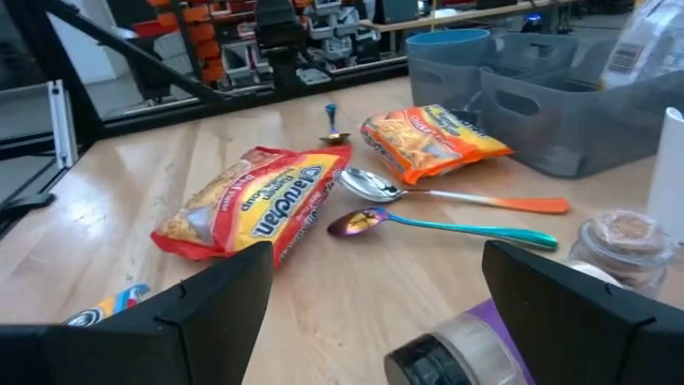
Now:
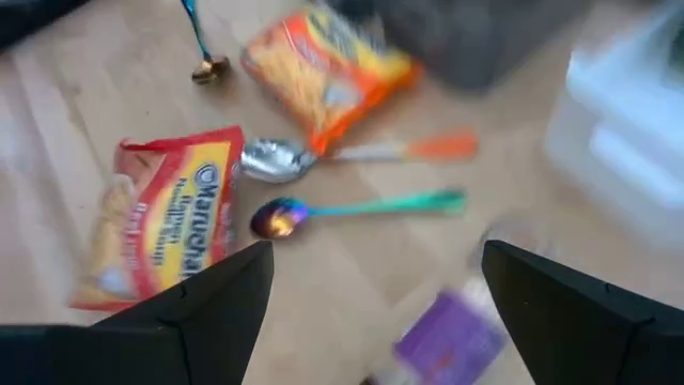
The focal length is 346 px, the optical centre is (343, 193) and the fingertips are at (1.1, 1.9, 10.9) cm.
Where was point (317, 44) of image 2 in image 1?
[428, 122]
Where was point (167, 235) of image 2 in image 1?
[261, 193]
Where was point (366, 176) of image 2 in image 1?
[451, 213]
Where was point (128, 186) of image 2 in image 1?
[246, 166]
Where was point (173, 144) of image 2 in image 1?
[293, 153]
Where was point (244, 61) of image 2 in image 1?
[364, 125]
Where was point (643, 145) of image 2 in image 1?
out of view
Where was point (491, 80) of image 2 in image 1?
[582, 168]
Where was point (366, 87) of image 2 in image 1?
[463, 150]
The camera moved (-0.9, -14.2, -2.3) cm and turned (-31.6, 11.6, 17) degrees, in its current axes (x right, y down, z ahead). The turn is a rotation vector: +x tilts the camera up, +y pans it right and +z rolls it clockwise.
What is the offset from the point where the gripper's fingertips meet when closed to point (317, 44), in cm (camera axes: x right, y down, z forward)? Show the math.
Match in image 1: (428, 122)
Lens distortion: small
Corrected for the turn = (428, 122) rotated by (31.6, -11.6, -17) degrees = (305, -145)
Shift in y = -145 - 44 = -189 px
Pixels from centre = -145 - 193 = -338 px
Depth = (focal length · move down - pixels from centre · move ahead) / shift = (346 · (-14.2) - (-338) · (-2.3)) / (-189) = (-4913.2 - 777.4) / (-189) = -5690.6 / (-189) = 30.1 cm
Right of the camera = (x - centre x) · depth / focal length = (317 - 343) · 30.1 / 346 = -2.3 cm
Down from the camera = (y - centre y) · depth / focal length = (44 - 193) · 30.1 / 346 = -13.0 cm
Offset = (right, down, depth) - fingertips = (-2.3, -13.0, 30.1) - (1.1, 1.9, 10.9) = (-3.4, -14.9, 19.2) cm
If I closed now, would that point be between the fingertips? no
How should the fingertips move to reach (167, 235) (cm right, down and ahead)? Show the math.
Match in image 1: (261, 193)
Lens distortion: small
Corrected for the turn = (261, 193) rotated by (31.6, -11.6, -17) degrees = (133, 19)
Shift in y = 19 - 235 = -216 px
Pixels from centre = 19 - 193 = -174 px
Depth = (focal length · move down - pixels from centre · move ahead) / shift = (346 · (-14.2) - (-174) · (-2.3)) / (-216) = (-4913.2 - 400.2) / (-216) = -5313.4 / (-216) = 24.6 cm
Right of the camera ≈ -12.7 cm
Down from the camera ≈ 3.0 cm
Offset = (right, down, depth) - fingertips = (-12.7, 3.0, 24.6) - (1.1, 1.9, 10.9) = (-13.8, 1.1, 13.7) cm
If I closed now, would that point be between the fingertips? no
